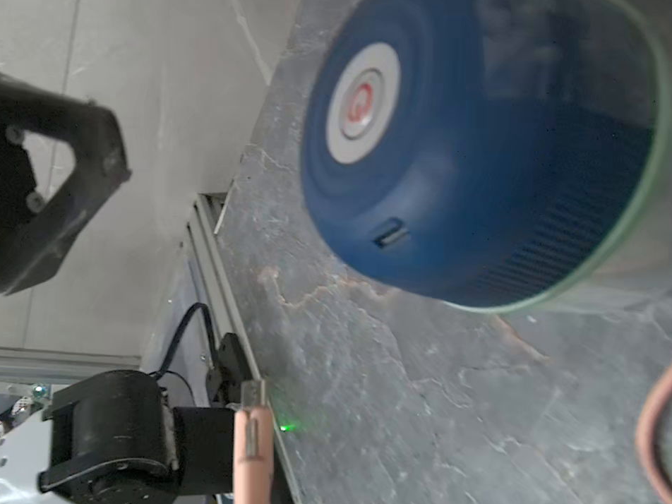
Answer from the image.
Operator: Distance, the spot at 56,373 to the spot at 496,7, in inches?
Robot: Approximately 27.3 in.
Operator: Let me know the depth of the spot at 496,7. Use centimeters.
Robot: Depth: 10.9 cm.
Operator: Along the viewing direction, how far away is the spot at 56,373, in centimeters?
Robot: Close to 61.0 cm.
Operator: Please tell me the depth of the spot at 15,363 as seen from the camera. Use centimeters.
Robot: Roughly 57.8 cm from the viewpoint.
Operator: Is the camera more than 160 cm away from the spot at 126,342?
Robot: no
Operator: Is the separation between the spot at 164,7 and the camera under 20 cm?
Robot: no
